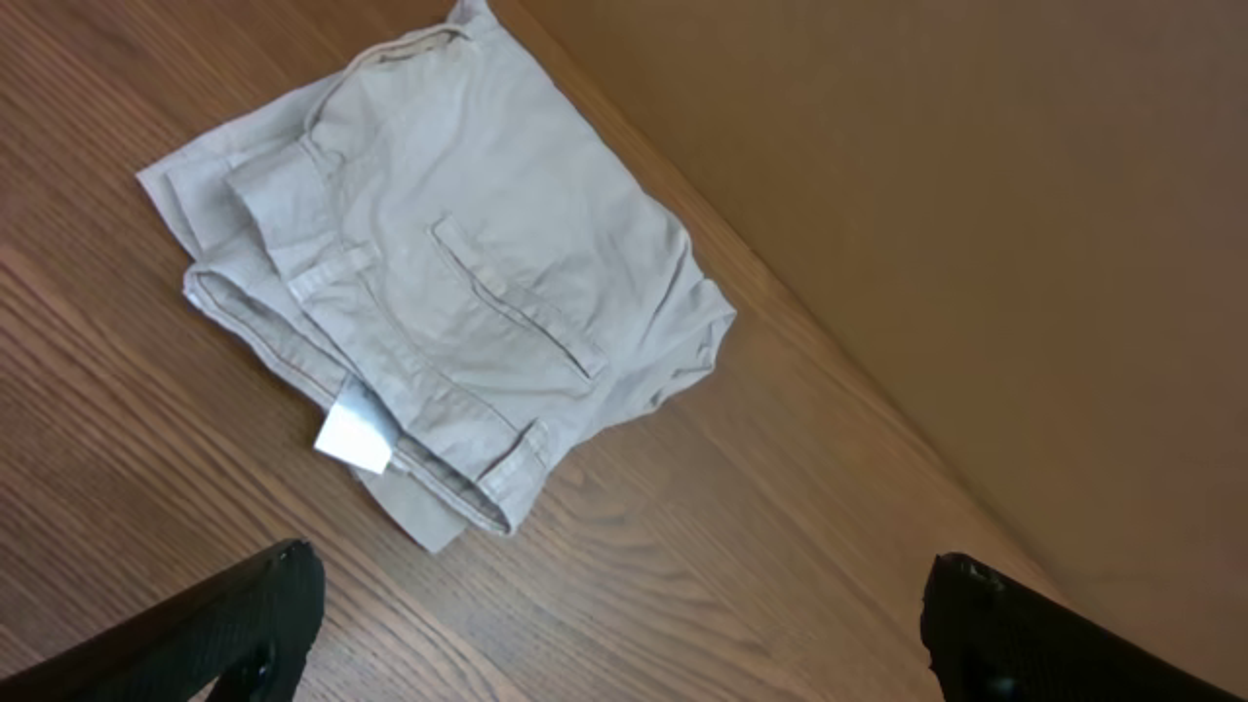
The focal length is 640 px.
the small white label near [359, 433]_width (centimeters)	3.6
